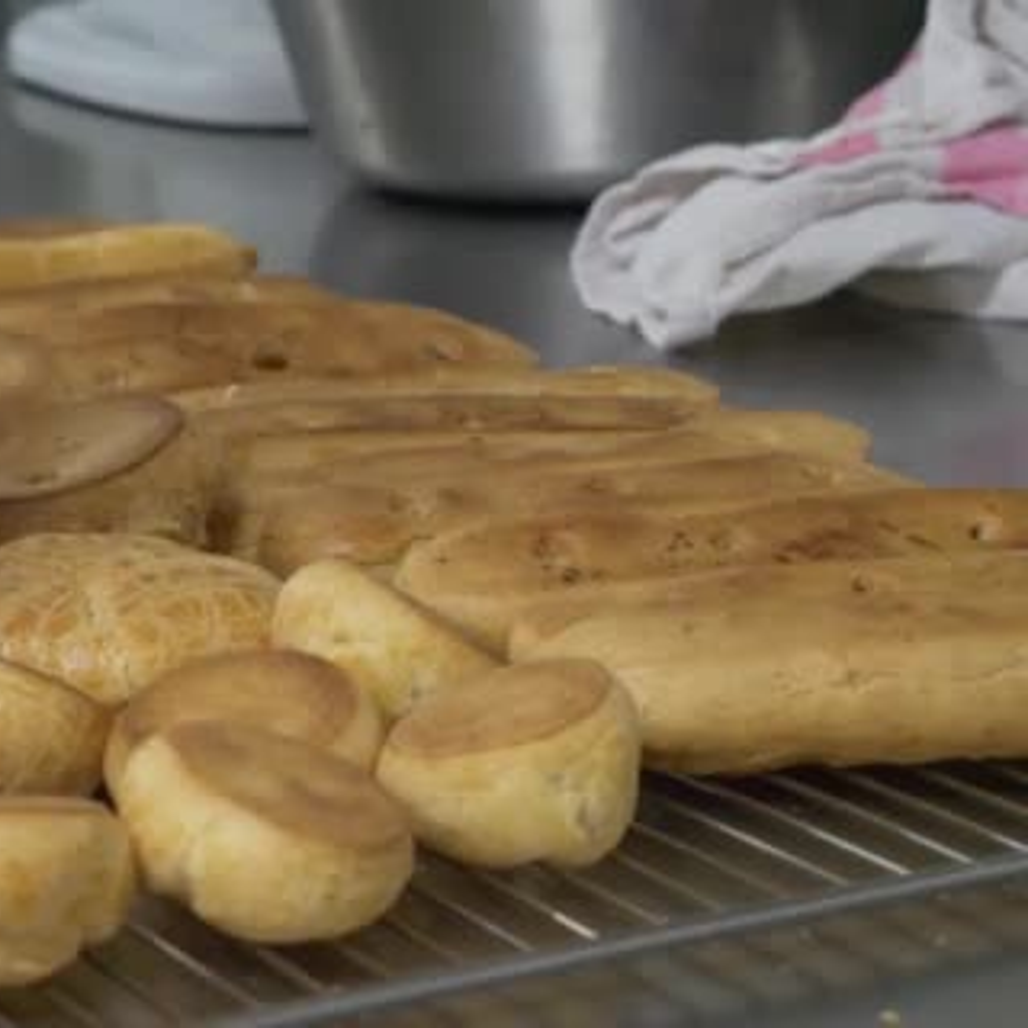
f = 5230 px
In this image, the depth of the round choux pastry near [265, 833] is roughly 29.8 inches.
